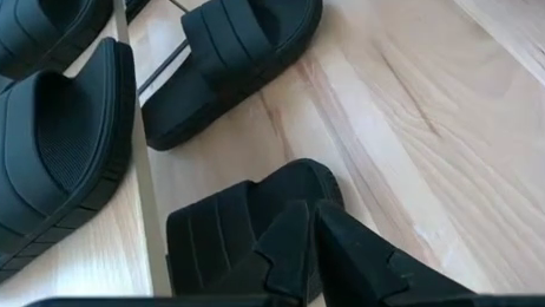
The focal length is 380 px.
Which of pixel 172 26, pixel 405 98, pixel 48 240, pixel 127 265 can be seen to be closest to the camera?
pixel 127 265

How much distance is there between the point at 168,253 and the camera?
1.124 feet

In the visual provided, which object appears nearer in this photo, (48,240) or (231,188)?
(48,240)

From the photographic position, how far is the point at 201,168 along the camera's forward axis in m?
0.426

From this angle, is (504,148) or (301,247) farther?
(504,148)

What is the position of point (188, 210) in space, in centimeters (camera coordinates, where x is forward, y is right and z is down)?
(35.2, -7.8, 5.2)

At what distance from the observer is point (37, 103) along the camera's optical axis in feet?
0.751

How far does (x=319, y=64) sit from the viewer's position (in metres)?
0.371

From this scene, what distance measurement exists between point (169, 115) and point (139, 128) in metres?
0.207

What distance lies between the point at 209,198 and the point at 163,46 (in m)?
0.314

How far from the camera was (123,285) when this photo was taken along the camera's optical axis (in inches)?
8.05

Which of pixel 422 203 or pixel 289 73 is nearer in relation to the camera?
pixel 422 203

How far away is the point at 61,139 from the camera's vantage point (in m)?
0.225

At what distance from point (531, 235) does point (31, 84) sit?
0.320 meters

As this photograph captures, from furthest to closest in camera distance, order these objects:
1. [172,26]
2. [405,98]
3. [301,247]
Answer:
[172,26] → [405,98] → [301,247]

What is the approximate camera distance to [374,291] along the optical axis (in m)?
0.061

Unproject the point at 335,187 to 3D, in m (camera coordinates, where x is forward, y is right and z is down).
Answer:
(0.299, 0.049, 0.026)

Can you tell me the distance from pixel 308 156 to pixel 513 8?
19.3cm

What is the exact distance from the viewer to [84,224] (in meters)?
0.246

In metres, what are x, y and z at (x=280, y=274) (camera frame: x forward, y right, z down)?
(0.065, 0.001, 0.020)

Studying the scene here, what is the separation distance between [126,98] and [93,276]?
4.19 inches

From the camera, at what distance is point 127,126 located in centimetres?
22.6

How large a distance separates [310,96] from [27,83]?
0.753ft
